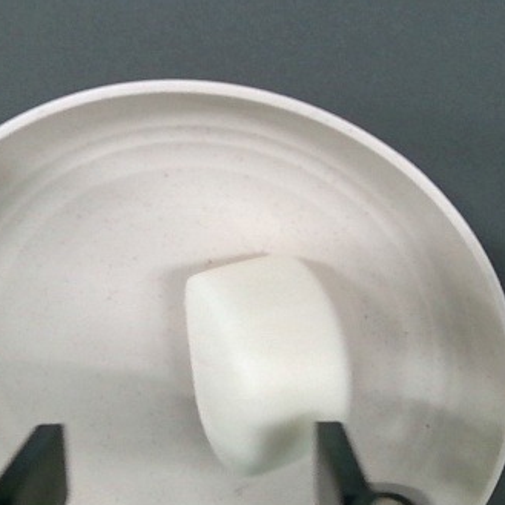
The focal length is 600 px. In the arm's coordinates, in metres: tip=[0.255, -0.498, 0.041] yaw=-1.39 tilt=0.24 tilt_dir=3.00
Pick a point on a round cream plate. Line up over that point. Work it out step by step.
Round cream plate: at (42, 261)
Where the gripper would land: (199, 433)
Error right in the image ≈ -0.052 m
Error up in the image ≈ 0.047 m
Image right, in the arm's axes = (cos(yaw), sin(yaw)) = (cos(-1.39), sin(-1.39)) = (0.180, -0.984)
Image up, in the arm's axes = (-sin(yaw), cos(yaw)) = (0.984, 0.180)
Move = error right × image right + error up × image up = -0.052 × (0.180, -0.984) + 0.047 × (0.984, 0.180) = (0.037, 0.060) m
Goal = tip + move = (0.255, -0.498) + (0.037, 0.060) = (0.292, -0.438) m
Length of the move = √(0.037² + 0.060²) = 0.070 m
Lined up before the move (within 0.02 m)? 0.070 ≥ 0.02, so no
